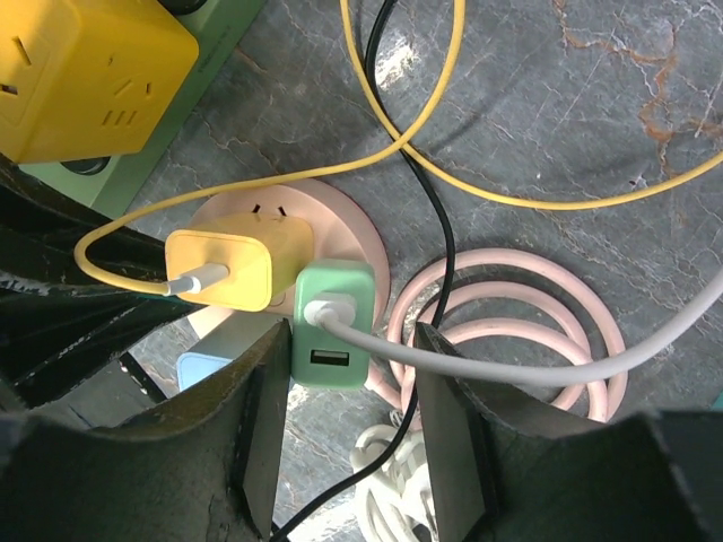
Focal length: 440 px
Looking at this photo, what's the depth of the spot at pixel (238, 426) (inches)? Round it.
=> 3 inches
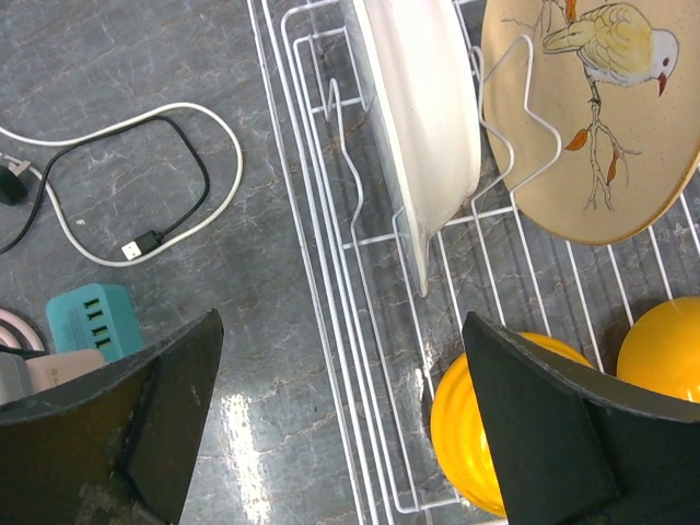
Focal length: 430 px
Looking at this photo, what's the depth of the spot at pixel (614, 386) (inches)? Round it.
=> 3 inches
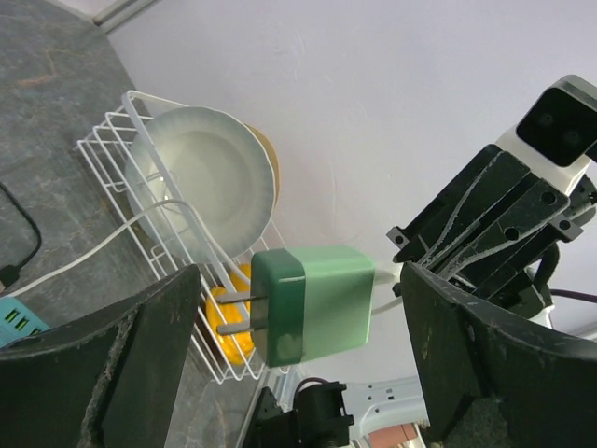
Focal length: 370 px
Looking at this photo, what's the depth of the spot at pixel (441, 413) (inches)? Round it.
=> 4 inches
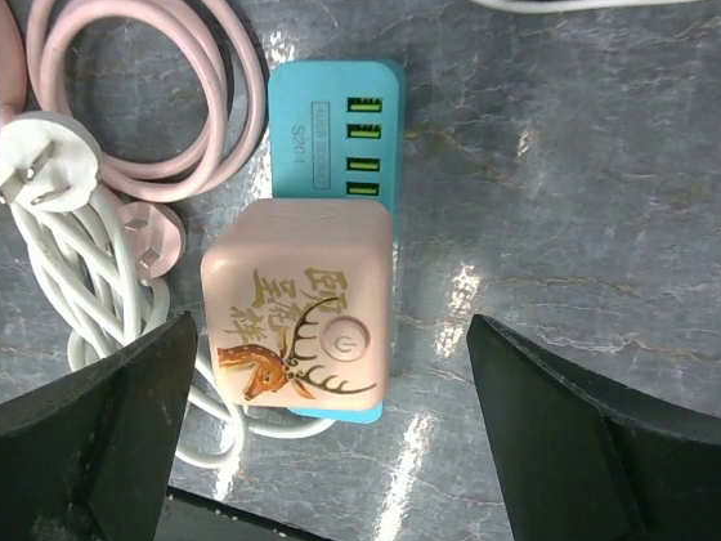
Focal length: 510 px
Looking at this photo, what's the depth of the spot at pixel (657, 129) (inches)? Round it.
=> 8 inches
